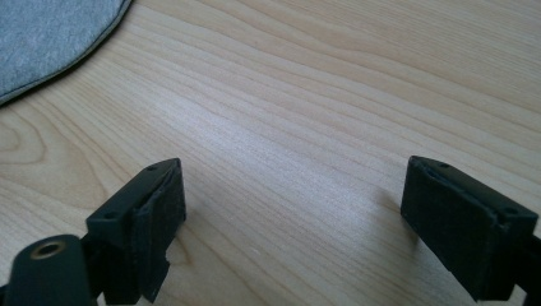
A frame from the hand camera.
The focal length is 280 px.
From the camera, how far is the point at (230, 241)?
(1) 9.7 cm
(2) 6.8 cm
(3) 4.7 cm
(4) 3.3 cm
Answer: 1
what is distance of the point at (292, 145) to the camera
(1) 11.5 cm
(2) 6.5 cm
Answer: 1
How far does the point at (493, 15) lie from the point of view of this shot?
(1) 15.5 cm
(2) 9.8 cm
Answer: 1
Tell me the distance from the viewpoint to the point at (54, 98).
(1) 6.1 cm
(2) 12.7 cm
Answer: 2
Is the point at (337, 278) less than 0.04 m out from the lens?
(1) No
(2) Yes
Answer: 1
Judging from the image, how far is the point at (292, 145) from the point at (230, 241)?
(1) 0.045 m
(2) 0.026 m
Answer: 1
